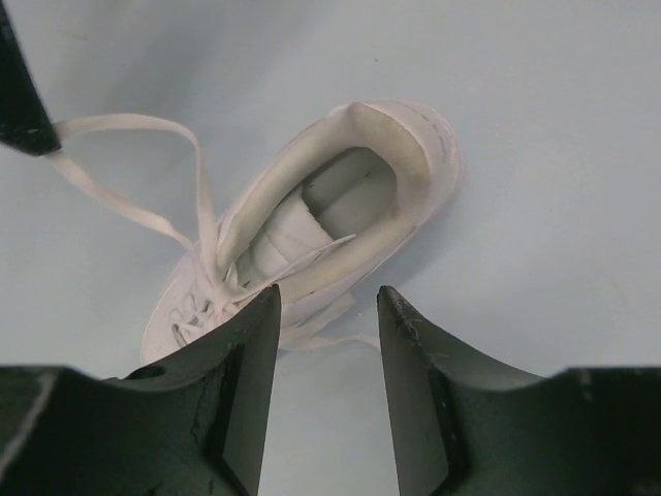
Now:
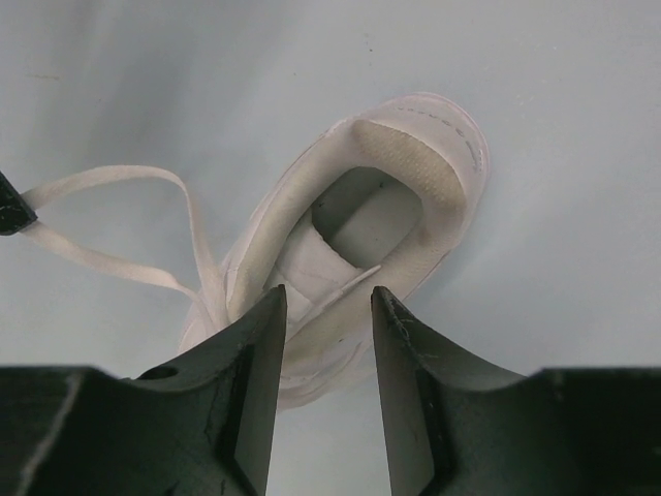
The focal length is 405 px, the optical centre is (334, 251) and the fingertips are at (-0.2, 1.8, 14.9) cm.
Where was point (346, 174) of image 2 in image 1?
[338, 157]
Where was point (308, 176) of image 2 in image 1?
[306, 148]
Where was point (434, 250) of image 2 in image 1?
[402, 224]
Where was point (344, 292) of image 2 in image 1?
[320, 255]
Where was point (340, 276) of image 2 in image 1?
[318, 244]
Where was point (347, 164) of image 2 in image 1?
[341, 142]
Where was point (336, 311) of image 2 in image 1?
[311, 269]
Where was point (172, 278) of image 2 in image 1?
[170, 226]
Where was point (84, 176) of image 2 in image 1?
[108, 119]
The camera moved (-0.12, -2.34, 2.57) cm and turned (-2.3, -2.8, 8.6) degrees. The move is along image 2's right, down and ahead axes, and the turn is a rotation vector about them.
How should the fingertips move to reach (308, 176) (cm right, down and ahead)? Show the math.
Match in image 1: (306, 148)
Lens distortion: small
Corrected for the turn = (306, 148) rotated by (2.3, 2.8, -8.6) degrees = (309, 135)
Disparity in y = 135 - 176 = -41 px
Pixels from centre = 135 - 251 = -116 px
Depth = (focal length × move down - pixels from centre × move ahead) / disparity = (405 × (-2.34) - (-116) × 2.57) / (-41) = (-947.7 - (-298.12)) / (-41) = -649.58 / (-41) = 15.8 cm
Right of the camera = (x - centre x) × depth / focal length = (308 - 334) × 15.8 / 405 = -1.0 cm
Down from the camera = (y - centre y) × depth / focal length = (176 - 251) × 15.8 / 405 = -2.9 cm
Offset = (right, down, depth) - fingertips = (-1.0, -2.9, 15.8) - (-0.2, 1.8, 14.9) = (-0.8, -4.7, 0.9) cm
If I closed now, would that point be between the fingertips? no
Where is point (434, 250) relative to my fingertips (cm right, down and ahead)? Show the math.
Match in image 1: (402, 224)
Lens distortion: small
Corrected for the turn = (402, 224) rotated by (2.3, 2.8, -8.6) degrees = (417, 196)
Disparity in y = 196 - 250 = -54 px
Pixels from centre = 196 - 251 = -55 px
Depth = (focal length × move down - pixels from centre × move ahead) / disparity = (405 × (-2.34) - (-55) × 2.57) / (-54) = (-947.7 - (-141.35)) / (-54) = -806.35 / (-54) = 14.9 cm
Right of the camera = (x - centre x) × depth / focal length = (434 - 334) × 14.9 / 405 = 3.7 cm
Down from the camera = (y - centre y) × depth / focal length = (250 - 251) × 14.9 / 405 = 0.0 cm
Offset = (right, down, depth) - fingertips = (3.7, 0.0, 14.9) - (-0.2, 1.8, 14.9) = (3.9, -1.8, 0.0) cm
If I closed now, would that point be between the fingertips? maybe
